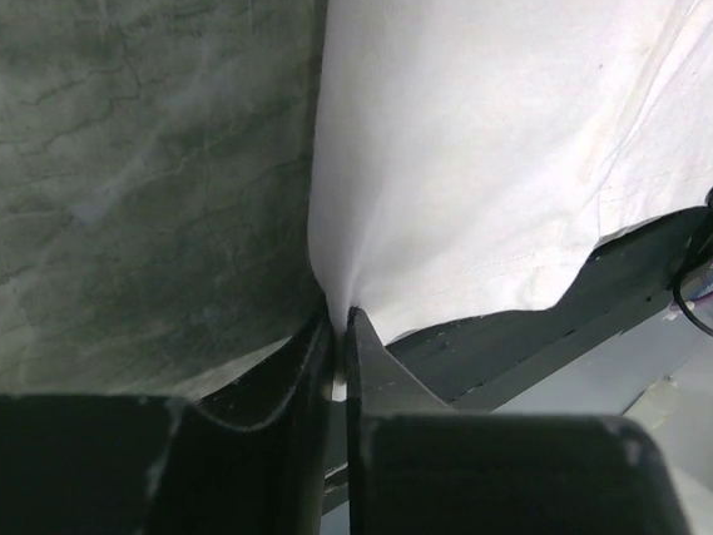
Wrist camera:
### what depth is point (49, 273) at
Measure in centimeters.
Roughly 9 centimeters from the viewpoint.

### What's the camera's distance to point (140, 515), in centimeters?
Looks like 3 centimeters.

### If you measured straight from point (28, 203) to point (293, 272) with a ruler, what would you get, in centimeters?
Best guess: 6 centimeters.

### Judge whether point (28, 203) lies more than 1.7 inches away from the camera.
yes

